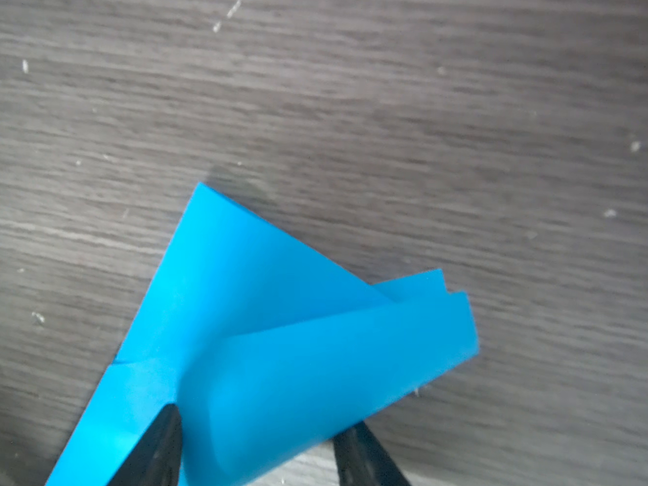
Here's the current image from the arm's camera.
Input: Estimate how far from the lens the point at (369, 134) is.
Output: 84 mm
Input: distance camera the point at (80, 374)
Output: 94 mm
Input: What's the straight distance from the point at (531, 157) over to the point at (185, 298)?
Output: 91 mm
